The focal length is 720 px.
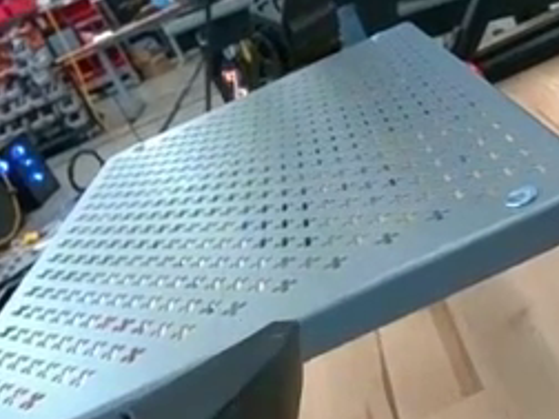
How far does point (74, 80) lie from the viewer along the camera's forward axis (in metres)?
4.025

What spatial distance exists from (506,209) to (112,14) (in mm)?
4323

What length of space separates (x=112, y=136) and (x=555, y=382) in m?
3.770

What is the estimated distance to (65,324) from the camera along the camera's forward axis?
0.793 ft

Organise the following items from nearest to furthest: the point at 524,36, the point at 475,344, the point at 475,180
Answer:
the point at 475,180 → the point at 475,344 → the point at 524,36

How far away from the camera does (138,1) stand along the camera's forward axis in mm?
4255

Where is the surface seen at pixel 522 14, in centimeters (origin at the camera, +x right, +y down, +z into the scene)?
(28.4, -23.0, 81.1)

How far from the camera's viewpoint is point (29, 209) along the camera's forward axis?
3.655 metres

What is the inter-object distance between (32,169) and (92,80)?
0.695 metres

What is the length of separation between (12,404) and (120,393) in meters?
0.039

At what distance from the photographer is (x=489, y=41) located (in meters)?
0.775

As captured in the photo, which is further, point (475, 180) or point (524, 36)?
point (524, 36)

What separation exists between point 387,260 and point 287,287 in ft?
0.095

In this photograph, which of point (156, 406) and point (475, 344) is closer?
point (156, 406)

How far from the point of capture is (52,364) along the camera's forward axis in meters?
0.219

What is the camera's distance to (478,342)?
0.365 metres

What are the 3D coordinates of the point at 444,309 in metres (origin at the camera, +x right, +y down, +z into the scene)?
(0.095, 0.057, 0.403)

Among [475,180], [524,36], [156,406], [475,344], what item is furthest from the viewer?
[524,36]

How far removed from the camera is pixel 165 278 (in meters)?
0.238

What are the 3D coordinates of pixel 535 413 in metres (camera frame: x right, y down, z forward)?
(0.115, 0.093, 0.307)

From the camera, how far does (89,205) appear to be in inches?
14.03

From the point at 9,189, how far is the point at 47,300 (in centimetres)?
356.0
